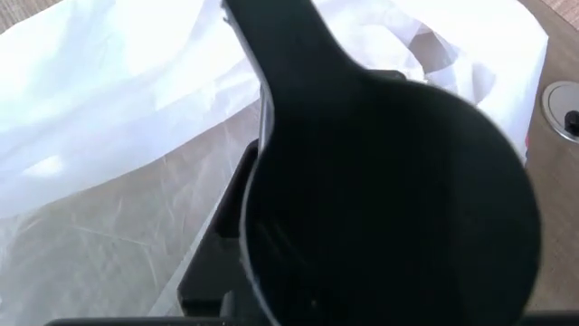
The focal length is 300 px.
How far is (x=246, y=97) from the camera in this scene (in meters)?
0.174

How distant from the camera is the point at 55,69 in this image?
0.438 ft

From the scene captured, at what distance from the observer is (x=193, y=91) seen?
0.162 metres

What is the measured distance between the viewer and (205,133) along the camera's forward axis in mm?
179

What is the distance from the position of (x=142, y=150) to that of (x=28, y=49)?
6.2 cm

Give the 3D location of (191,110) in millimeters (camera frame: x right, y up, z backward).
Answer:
(-53, 28, -162)

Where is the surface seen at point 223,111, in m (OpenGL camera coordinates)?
(-0.038, 0.029, -0.171)

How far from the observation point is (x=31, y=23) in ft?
0.401

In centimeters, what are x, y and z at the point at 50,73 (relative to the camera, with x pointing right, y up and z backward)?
(-10.7, 4.0, -13.3)

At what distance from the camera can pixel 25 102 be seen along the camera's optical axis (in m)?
0.134

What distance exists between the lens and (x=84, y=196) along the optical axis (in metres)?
0.164

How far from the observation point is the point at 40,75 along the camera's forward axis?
131 mm

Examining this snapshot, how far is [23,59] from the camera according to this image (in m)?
0.124
